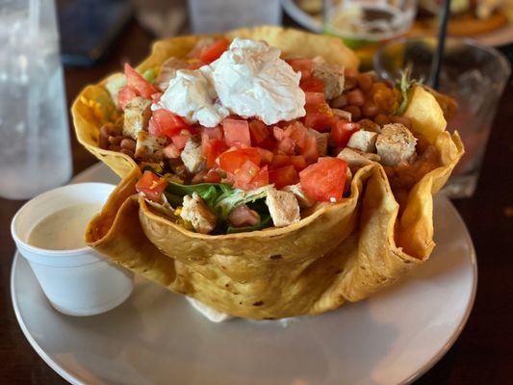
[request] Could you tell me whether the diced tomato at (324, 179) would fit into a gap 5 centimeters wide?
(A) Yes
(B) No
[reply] (A) Yes
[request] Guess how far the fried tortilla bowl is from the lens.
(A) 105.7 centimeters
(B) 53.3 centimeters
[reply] (B) 53.3 centimeters
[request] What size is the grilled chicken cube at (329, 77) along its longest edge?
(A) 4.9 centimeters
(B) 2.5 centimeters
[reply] (B) 2.5 centimeters
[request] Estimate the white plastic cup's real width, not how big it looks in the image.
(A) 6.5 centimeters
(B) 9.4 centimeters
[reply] (A) 6.5 centimeters
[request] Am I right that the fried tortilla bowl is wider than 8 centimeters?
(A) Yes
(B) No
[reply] (A) Yes
